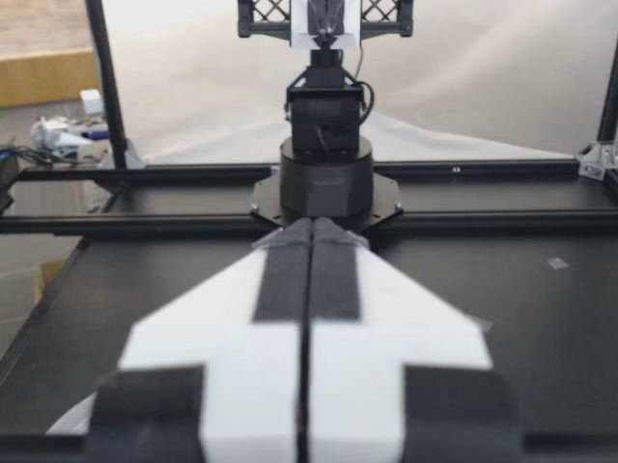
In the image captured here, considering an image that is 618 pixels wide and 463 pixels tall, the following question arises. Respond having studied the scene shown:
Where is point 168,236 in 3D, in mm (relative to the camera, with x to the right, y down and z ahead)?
(-180, -5, 807)

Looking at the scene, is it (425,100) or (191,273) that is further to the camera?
(425,100)

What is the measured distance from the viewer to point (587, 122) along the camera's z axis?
0.98 m

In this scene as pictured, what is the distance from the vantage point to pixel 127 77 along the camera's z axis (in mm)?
910

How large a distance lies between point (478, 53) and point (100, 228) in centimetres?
61.8

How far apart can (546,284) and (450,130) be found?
16.01 inches

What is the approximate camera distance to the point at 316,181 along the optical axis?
0.74m

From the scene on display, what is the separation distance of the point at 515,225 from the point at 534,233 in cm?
2.7

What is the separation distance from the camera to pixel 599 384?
543mm

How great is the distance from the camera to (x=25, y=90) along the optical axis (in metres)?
1.27

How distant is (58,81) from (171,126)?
0.48m

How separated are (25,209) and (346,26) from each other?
0.54 m

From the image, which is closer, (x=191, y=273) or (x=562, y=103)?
(x=191, y=273)

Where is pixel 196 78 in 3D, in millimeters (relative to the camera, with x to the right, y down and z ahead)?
(-164, -243, 922)

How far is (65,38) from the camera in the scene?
1.28 metres

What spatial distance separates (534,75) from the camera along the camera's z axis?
95.7 centimetres

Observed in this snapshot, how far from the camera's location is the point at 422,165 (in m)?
0.96

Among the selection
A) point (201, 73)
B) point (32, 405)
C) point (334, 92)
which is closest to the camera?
point (32, 405)

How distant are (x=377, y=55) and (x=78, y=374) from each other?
0.66 m

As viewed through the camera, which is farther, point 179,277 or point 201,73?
point 201,73

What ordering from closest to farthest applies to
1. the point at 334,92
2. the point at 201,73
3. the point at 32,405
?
the point at 32,405, the point at 334,92, the point at 201,73

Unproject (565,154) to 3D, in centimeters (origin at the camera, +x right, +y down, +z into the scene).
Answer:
(42.4, -14.0, 100.5)

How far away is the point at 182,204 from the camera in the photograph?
884 mm
